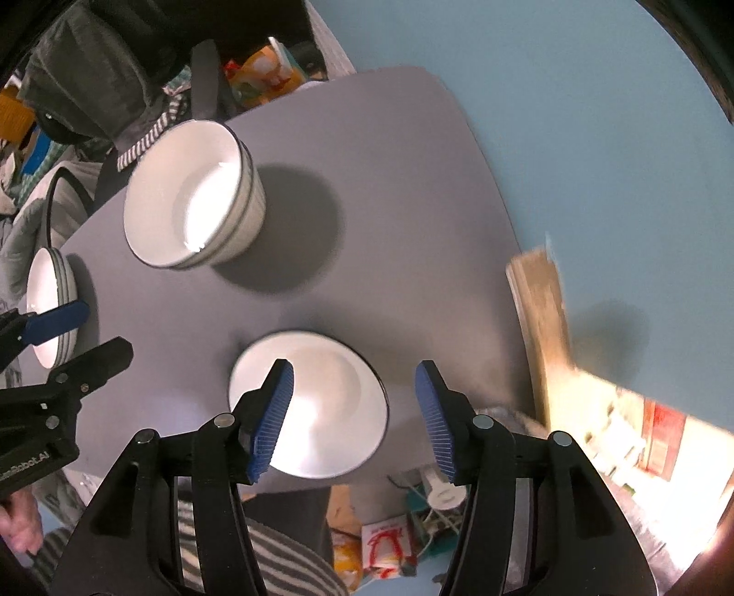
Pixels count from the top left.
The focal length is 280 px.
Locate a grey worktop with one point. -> (367, 193)
